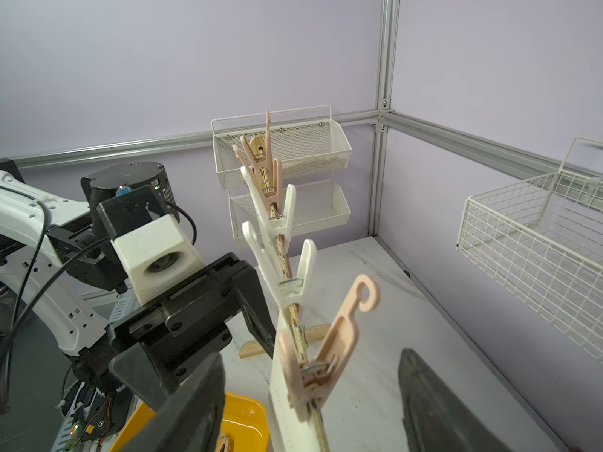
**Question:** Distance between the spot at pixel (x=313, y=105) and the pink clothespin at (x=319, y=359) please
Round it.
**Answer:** 0.69 meters.

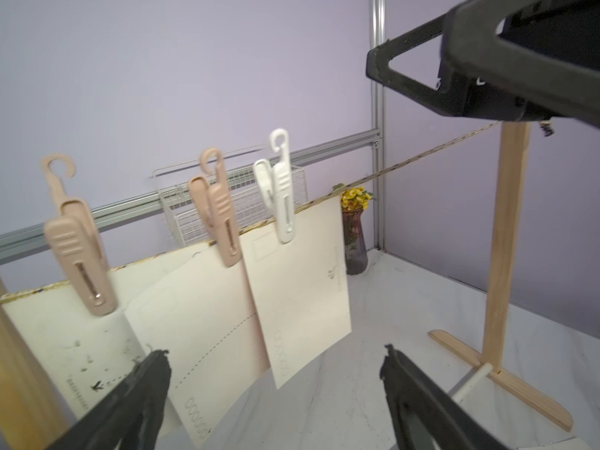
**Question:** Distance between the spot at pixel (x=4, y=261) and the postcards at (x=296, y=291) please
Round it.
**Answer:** 0.51 meters.

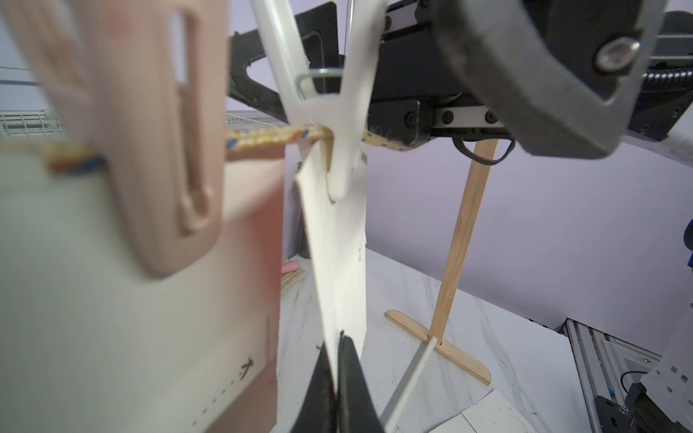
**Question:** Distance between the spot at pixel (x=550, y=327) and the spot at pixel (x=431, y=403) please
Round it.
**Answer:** 0.48 meters.

